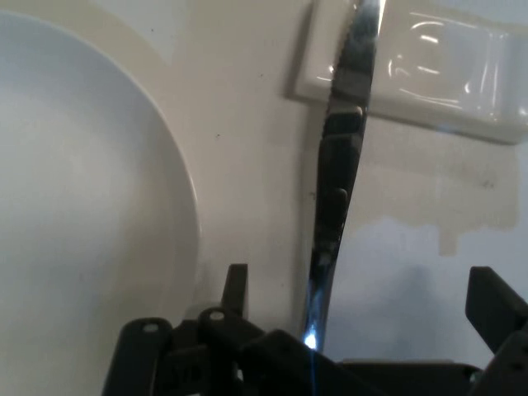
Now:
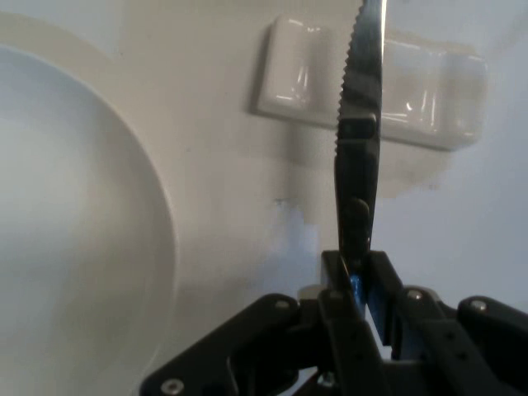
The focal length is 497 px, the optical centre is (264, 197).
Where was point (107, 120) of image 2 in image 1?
[132, 100]
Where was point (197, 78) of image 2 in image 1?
[230, 59]
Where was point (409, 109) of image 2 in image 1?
[467, 93]
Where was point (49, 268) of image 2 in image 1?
[67, 259]
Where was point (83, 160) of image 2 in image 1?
[106, 144]
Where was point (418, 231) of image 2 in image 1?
[471, 233]
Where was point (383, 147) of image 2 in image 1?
[433, 138]
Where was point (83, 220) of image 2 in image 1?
[104, 209]
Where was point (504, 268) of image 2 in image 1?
out of view
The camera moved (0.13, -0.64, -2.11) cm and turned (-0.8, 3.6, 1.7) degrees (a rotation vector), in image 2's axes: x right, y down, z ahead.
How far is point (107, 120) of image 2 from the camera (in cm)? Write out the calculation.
In image 1: (132, 100)
Lens distortion: small
With the camera's turn undone = (132, 100) rotated by (0.8, -3.6, -1.7) degrees = (95, 95)
Parallax in y = 95 - 120 = -25 px
Pixels from centre = 95 - 197 = -102 px
Depth = (focal length * move down - pixels from centre * move ahead) / parallax = (497 * (-0.64) - (-102) * (-2.11)) / (-25) = (-318.08 - 215.22) / (-25) = -533.3 / (-25) = 21.3 cm
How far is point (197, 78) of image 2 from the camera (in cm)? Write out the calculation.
In image 1: (230, 59)
Lens distortion: small
With the camera's turn undone = (230, 59) rotated by (0.8, -3.6, -1.7) degrees = (194, 52)
Parallax in y = 52 - 78 = -26 px
Pixels from centre = 52 - 197 = -145 px
Depth = (focal length * move down - pixels from centre * move ahead) / parallax = (497 * (-0.64) - (-145) * (-2.11)) / (-26) = (-318.08 - 305.95) / (-26) = -624.03 / (-26) = 24.0 cm
